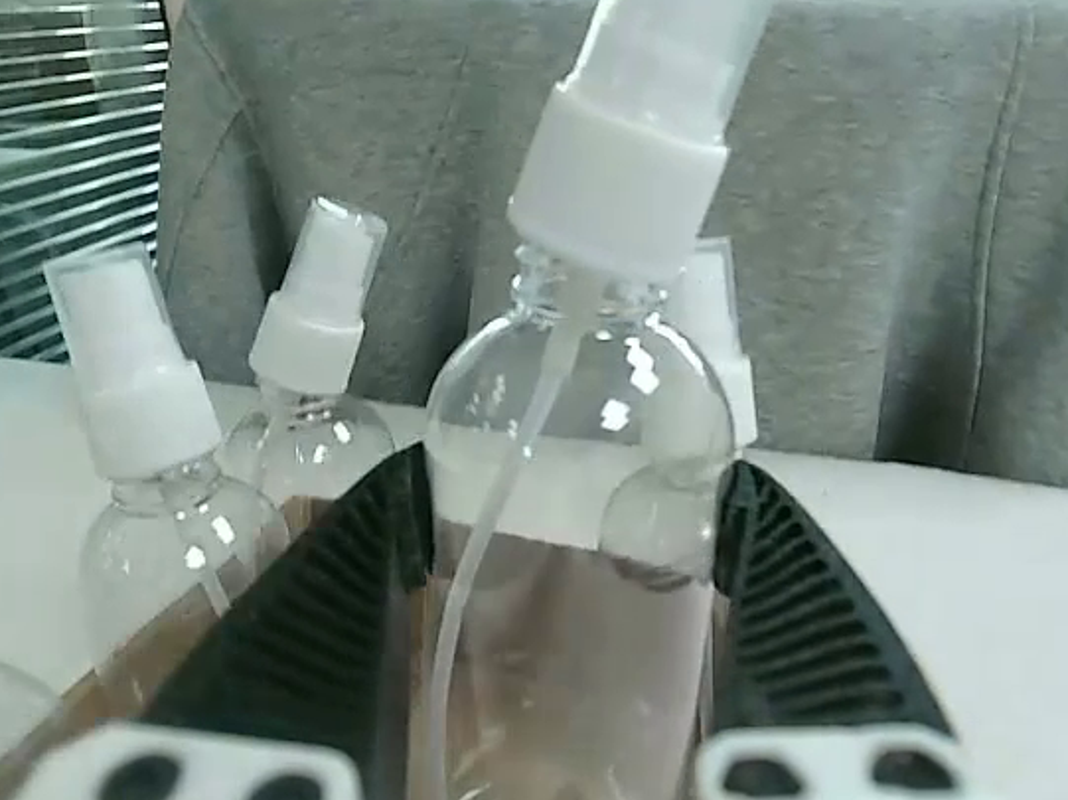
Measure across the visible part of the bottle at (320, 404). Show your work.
True size ≈ 6.8 cm
Edges: (289, 518), (373, 215)
Size in pixels = √((373 - 289)² + (518 - 215)²) = 314 px
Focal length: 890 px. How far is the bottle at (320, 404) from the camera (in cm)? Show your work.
Distance = focal length · true size / size in pixels = 890 · 6.8 / 314 = 19.3 cm
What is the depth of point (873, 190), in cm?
31.5
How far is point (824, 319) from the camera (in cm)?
33.9
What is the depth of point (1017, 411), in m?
0.35
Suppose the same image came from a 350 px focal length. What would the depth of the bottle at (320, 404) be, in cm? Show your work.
Distance = focal length · true size / size in pixels = 350 · 6.8 / 314 = 7.6 cm
